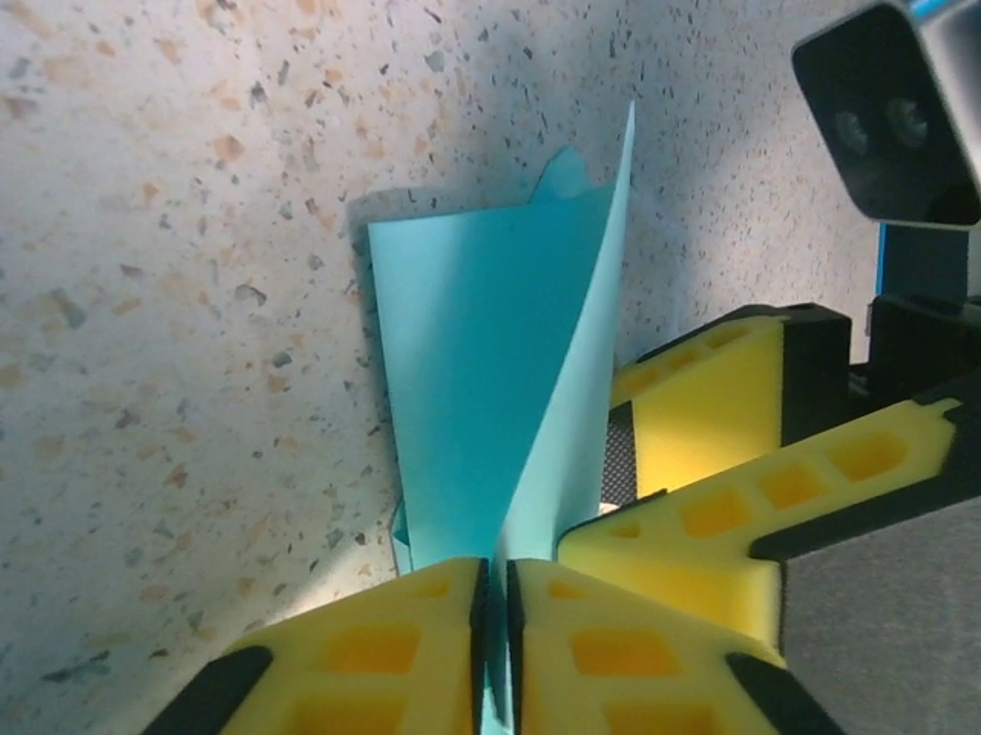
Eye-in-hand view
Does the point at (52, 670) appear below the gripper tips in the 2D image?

Yes.

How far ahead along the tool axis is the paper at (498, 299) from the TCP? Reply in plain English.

In the gripper's forward direction, the gap from the tips to the paper at (498, 299) measures 4.6 cm.

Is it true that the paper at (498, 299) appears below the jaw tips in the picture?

No.

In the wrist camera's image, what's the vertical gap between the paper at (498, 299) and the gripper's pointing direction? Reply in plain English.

The TCP, moving up or down in the tool frame to center on the paper at (498, 299), needs to go 3.0 cm up.

